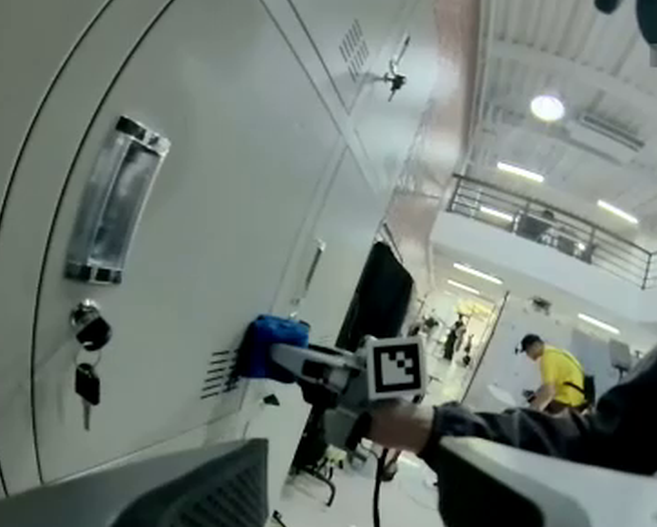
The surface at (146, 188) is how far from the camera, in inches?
Around 7.0 inches.
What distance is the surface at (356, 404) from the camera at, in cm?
Around 27.8 centimeters.
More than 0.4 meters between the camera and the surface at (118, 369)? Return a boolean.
False
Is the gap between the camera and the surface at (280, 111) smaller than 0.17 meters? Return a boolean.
False
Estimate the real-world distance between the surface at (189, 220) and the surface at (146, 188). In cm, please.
Around 4.7 centimeters.
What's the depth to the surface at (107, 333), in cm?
Around 14.4 centimeters.
